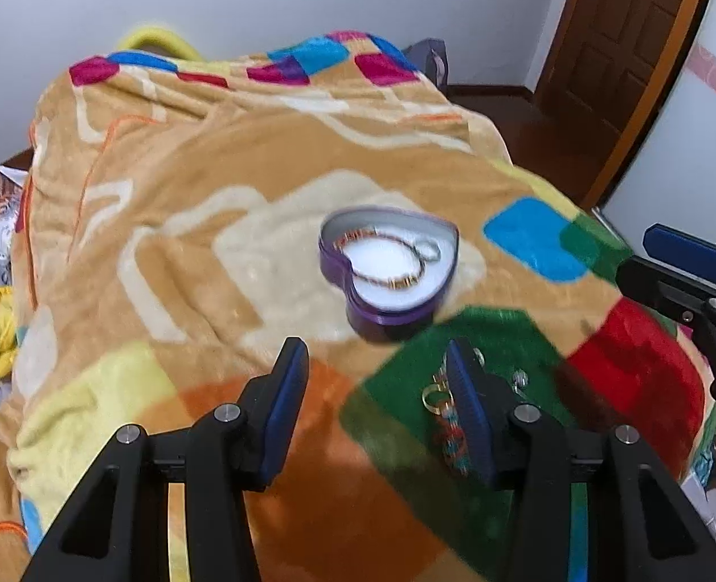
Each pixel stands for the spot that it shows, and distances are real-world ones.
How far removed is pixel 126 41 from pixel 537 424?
1451 mm

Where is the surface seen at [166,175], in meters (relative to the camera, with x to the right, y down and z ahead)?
(-0.186, -0.105, 0.287)

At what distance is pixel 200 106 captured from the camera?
436 millimetres

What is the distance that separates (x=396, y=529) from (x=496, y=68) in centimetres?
214.2

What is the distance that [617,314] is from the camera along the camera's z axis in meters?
0.230

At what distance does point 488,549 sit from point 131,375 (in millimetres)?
212

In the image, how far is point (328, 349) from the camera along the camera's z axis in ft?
0.719

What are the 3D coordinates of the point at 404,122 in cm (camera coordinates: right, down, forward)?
(6.7, -24.9, 47.4)

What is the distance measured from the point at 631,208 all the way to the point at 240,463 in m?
1.356

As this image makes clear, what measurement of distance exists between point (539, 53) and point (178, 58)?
6.391ft

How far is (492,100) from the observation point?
5.679 feet

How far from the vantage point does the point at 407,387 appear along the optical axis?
207 mm

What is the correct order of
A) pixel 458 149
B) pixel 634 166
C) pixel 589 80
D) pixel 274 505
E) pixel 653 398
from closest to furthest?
pixel 274 505 < pixel 653 398 < pixel 458 149 < pixel 634 166 < pixel 589 80

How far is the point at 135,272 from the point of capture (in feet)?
0.748

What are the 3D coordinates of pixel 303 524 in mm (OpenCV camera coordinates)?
(-26, 105, 130)

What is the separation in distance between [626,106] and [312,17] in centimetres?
156.0

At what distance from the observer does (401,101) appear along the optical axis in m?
0.568

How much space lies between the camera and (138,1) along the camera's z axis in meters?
0.710

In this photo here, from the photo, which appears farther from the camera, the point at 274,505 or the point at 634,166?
the point at 634,166

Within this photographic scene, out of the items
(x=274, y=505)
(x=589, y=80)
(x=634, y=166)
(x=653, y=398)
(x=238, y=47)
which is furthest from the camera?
(x=589, y=80)

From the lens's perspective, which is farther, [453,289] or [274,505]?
[453,289]

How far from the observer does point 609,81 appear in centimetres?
121.0
